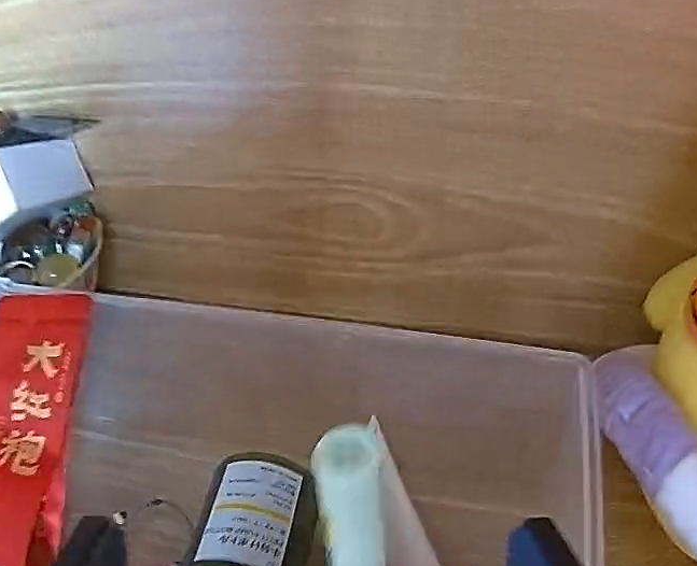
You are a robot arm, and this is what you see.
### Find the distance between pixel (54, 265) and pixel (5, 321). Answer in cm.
5.8

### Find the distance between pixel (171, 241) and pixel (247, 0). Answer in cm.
14.4

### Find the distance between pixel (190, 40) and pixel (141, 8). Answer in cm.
3.1

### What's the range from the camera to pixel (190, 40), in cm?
30.2

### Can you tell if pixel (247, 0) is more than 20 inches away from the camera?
no

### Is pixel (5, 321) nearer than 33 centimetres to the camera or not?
yes

